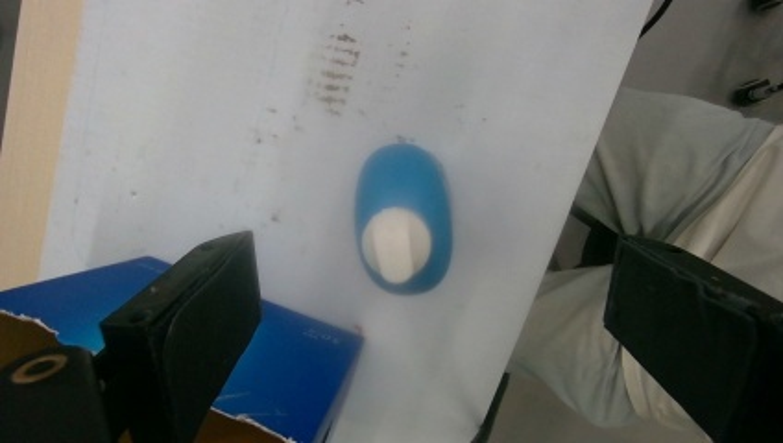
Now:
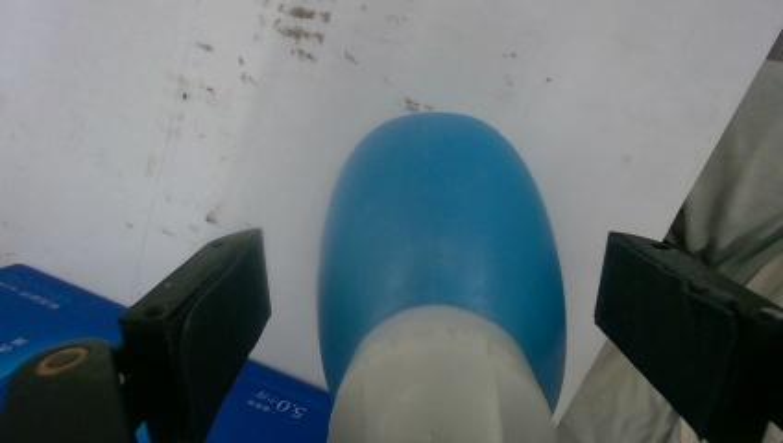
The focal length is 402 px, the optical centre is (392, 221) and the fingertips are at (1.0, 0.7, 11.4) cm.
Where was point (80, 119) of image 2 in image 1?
[192, 158]
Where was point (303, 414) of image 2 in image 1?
[339, 342]
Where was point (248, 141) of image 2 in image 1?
[298, 167]
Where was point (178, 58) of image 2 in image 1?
[255, 118]
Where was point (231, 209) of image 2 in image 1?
[288, 212]
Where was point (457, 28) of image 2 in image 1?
[426, 92]
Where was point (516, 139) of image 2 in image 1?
[466, 156]
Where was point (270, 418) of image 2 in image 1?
[318, 342]
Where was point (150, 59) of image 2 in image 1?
[237, 120]
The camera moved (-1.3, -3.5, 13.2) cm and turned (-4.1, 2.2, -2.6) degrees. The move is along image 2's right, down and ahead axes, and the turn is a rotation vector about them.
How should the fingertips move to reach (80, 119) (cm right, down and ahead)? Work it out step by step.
Match in image 1: (192, 158)
Lens distortion: small
Without the rotation = (192, 158) rotated by (4.1, -2.2, 2.6) degrees = (173, 117)
Disparity in x = 173 − 80 = 93 px
Pixels from centre = 173 − 392 = -219 px
Depth = (focal length × move right − pixels from centre × move ahead) ÷ disparity = (402 × (-1.3) − (-219) × 13.2) ÷ 93 = (-522.6 − (-2890.8)) ÷ 93 = 2368.2 ÷ 93 = 25.5 cm
Right of the camera ≈ -20.0 cm
Down from the camera ≈ -6.6 cm
From the fingertips = (right, down, depth) − fingertips = (-20.0, -6.6, 25.5) − (1.0, 0.7, 11.4) = (-21.0, -7.3, 14.1) cm
Would the fingertips close on that exact spot? no
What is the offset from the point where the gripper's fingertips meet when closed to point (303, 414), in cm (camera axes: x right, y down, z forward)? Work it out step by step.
Match in image 1: (339, 342)
Lens distortion: small
Without the rotation = (339, 342) rotated by (4.1, -2.2, 2.6) degrees = (320, 309)
Disparity in y = 309 − 414 = -105 px
Pixels from centre = 309 − 221 = 88 px
Depth = (focal length × move down − pixels from centre × move ahead) ÷ disparity = (402 × (-3.5) − 88 × 13.2) ÷ (-105) = (-1407 − 1161.6) ÷ (-105) = -2568.6 ÷ (-105) = 24.5 cm
Right of the camera = (x − centre x) × depth ÷ focal length = (303 − 392) × 24.5 ÷ 402 = -5.4 cm
Down from the camera = (y − centre y) × depth ÷ focal length = (414 − 221) × 24.5 ÷ 402 = 11.8 cm
From the fingertips = (right, down, depth) − fingertips = (-5.4, 11.8, 24.5) − (1.0, 0.7, 11.4) = (-6.4, 11.1, 13.1) cm
Would the fingertips close on that exact spot? no
